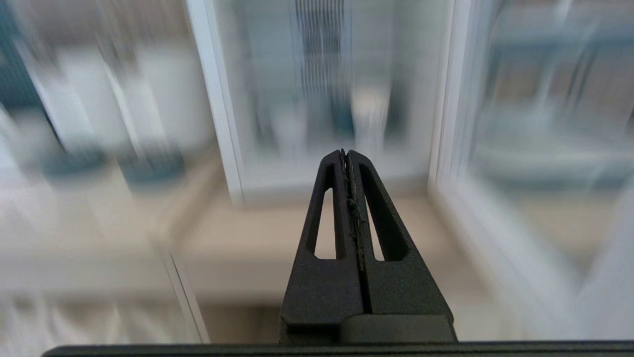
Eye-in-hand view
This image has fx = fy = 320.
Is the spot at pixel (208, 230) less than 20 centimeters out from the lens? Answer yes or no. no
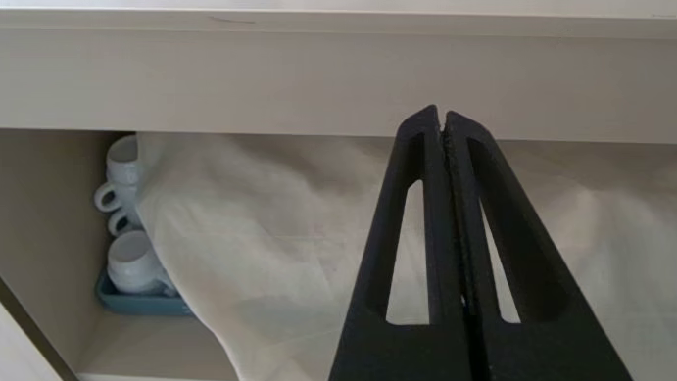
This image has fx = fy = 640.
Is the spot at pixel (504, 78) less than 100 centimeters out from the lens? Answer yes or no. yes
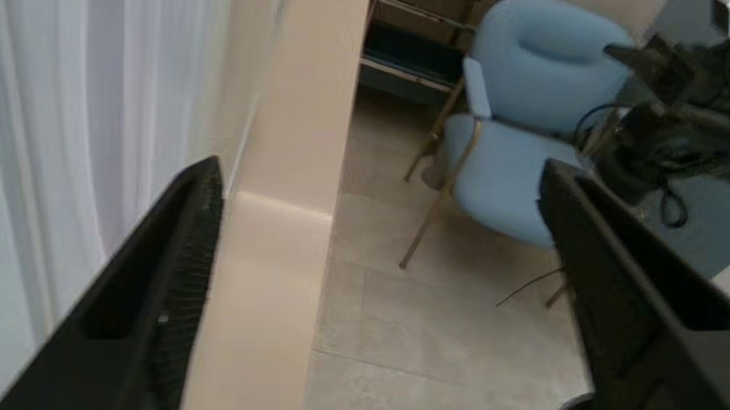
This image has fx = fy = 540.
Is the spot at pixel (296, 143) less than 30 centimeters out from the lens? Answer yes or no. no
